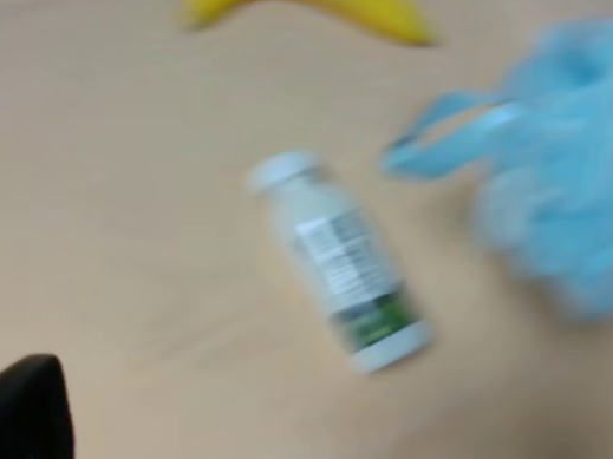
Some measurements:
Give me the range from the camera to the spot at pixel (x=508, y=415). about 470 mm
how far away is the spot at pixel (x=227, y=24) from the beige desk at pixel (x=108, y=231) about 175 mm
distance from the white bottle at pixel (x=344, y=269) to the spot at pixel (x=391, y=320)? about 41 mm
